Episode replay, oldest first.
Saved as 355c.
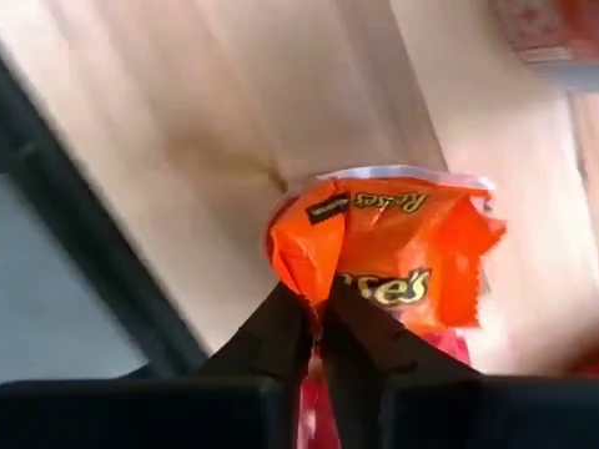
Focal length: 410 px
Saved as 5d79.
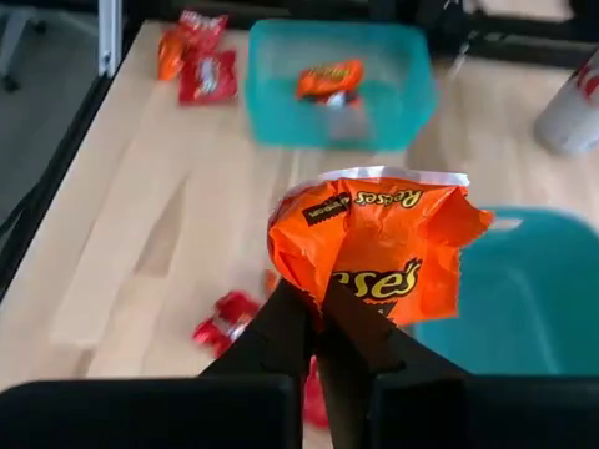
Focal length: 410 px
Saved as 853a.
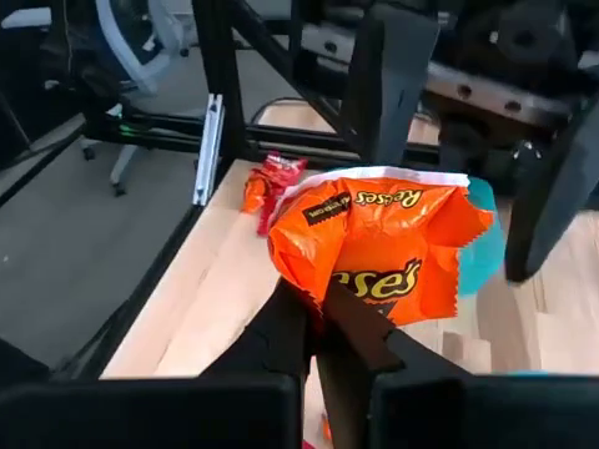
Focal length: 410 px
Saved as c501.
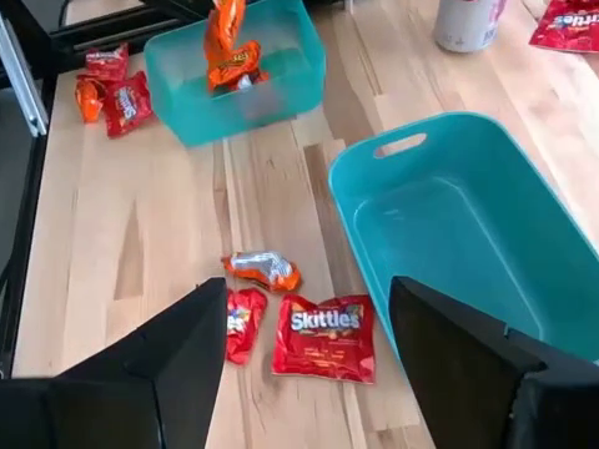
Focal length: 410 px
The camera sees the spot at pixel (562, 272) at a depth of 302 millimeters.
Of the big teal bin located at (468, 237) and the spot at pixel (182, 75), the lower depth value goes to the big teal bin located at (468, 237).
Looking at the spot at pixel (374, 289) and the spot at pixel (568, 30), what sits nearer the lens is the spot at pixel (374, 289).
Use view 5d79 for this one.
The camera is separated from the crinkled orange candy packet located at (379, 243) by 105 millimeters.
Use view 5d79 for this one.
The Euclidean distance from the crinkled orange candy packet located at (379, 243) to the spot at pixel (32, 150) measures 1711 millimeters.
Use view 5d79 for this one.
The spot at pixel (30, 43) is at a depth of 1726 millimeters.
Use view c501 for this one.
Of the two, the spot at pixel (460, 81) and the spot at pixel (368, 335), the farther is the spot at pixel (460, 81).
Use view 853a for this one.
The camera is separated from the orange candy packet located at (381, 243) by 105 millimeters.
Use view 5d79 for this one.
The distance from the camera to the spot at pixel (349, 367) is 70 millimeters.
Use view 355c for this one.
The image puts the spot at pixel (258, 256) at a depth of 127 millimeters.
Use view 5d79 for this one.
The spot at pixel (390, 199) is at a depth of 102 millimeters.
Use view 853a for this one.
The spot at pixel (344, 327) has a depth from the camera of 75 millimeters.
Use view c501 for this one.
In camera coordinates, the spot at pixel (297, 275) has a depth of 370 millimeters.
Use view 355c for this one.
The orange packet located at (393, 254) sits 102 millimeters from the camera.
